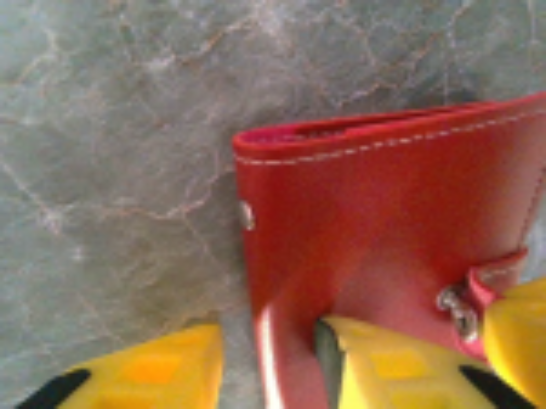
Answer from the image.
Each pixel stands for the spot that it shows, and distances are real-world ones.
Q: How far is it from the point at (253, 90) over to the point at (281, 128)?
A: 1.0 cm
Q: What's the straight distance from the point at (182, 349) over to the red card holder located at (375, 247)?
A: 4.9 cm
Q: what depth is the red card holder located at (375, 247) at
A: 7.9 cm
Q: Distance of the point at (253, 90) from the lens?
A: 7.1 cm
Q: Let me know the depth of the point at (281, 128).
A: 7.3 cm
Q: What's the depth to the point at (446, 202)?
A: 7.9 cm
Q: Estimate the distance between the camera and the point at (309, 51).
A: 7.1 cm
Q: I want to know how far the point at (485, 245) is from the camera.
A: 9.0 cm
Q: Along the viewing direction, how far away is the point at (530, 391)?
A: 6.8 cm
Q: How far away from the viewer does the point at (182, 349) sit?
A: 7.2 cm
